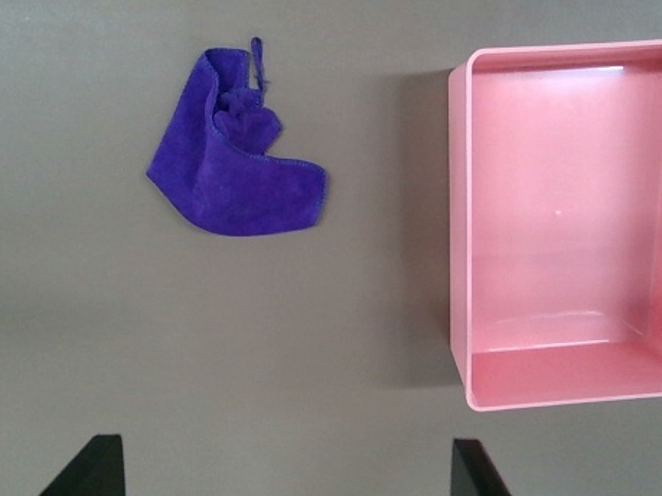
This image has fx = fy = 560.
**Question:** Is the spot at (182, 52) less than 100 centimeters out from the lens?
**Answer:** yes

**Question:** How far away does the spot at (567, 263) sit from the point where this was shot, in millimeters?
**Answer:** 588 millimeters

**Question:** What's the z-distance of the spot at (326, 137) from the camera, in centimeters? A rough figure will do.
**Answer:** 55 centimeters

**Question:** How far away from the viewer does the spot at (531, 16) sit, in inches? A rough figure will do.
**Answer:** 21 inches

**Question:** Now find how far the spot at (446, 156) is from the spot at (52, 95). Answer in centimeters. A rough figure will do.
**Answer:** 38 centimeters

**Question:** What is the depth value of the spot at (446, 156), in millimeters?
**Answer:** 556 millimeters

